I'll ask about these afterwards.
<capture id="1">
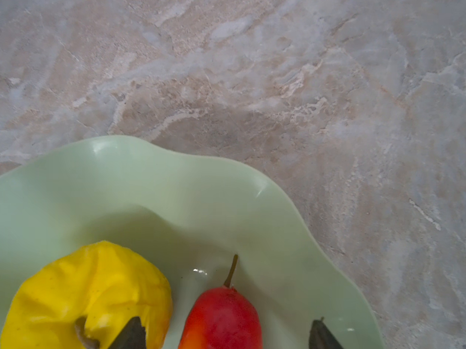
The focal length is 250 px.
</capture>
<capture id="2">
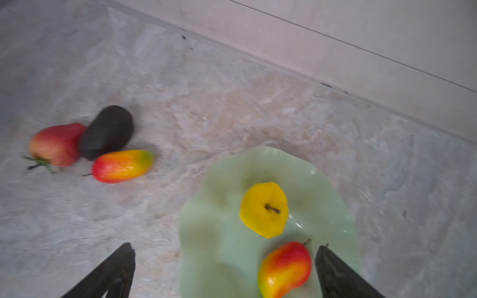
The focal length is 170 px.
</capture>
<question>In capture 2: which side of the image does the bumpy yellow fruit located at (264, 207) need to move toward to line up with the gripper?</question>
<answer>left</answer>
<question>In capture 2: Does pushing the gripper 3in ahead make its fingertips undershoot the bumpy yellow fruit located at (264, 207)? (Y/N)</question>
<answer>Y</answer>
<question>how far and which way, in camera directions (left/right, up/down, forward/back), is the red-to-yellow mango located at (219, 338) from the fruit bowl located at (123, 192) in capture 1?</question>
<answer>right 2.0in, down 2.5in and back 0.5in</answer>
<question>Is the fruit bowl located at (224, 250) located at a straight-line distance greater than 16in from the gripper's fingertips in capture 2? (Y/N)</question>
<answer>N</answer>
